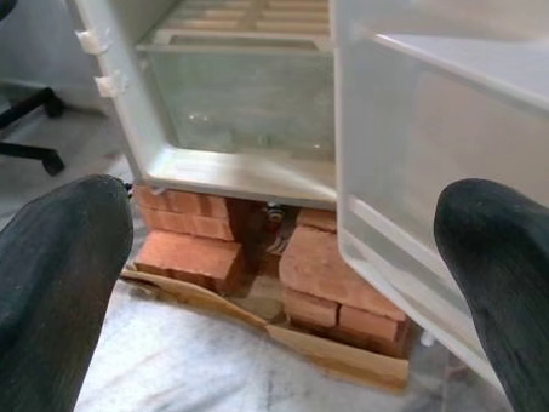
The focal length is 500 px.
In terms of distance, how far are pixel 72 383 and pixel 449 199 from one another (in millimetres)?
75

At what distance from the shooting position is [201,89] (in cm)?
85.2

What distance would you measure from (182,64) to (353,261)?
43.2 centimetres

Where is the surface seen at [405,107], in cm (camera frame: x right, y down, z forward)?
(12.7, -9.6, 48.1)

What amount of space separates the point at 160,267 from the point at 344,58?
2.117 ft

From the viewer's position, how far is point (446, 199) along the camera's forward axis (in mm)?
101

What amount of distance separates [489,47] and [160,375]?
0.761 meters

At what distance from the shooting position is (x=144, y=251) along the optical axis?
1.024 metres

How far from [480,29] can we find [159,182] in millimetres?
655

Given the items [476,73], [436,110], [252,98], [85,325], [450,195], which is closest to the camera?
[85,325]

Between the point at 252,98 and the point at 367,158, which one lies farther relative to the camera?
the point at 252,98

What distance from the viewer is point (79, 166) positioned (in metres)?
1.335

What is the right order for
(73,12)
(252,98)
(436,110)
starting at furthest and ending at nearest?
(252,98) → (73,12) → (436,110)

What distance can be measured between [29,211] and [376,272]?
0.597m

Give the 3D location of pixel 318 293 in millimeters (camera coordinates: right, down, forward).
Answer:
(70, 142, 823)

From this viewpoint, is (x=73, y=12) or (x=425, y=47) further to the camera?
(x=73, y=12)

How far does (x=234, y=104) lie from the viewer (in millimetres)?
860

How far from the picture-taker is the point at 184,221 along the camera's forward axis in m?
1.005

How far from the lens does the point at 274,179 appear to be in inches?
34.48

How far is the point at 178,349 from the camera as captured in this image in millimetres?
930

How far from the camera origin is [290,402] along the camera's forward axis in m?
0.848

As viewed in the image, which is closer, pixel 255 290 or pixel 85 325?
pixel 85 325

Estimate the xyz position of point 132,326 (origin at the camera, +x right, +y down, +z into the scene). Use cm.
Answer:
(-27.7, 23.4, 97.4)
